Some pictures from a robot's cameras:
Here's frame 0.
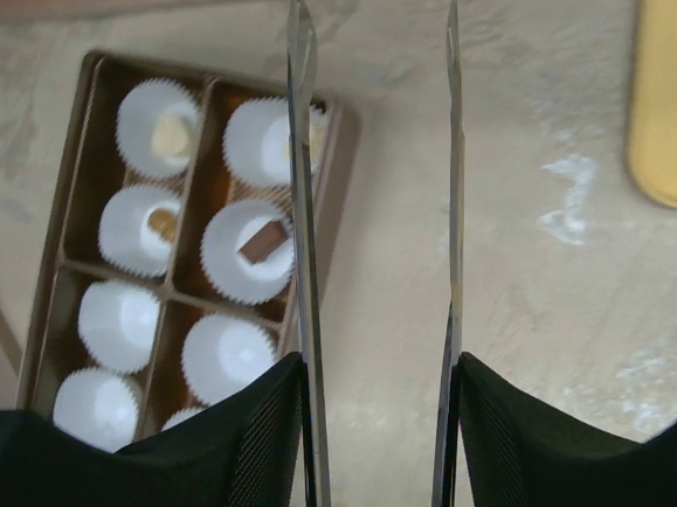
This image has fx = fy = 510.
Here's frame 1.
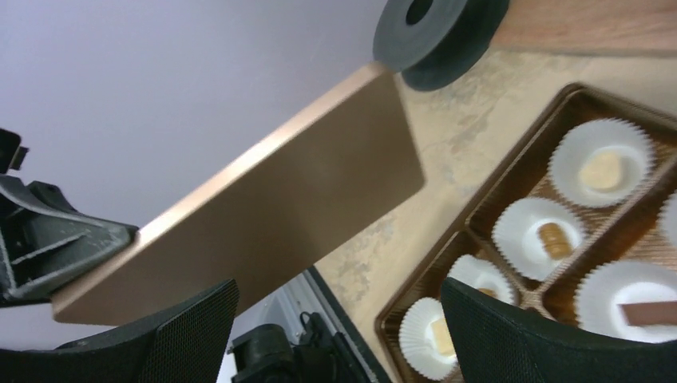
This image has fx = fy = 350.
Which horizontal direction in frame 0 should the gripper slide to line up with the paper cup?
Left.

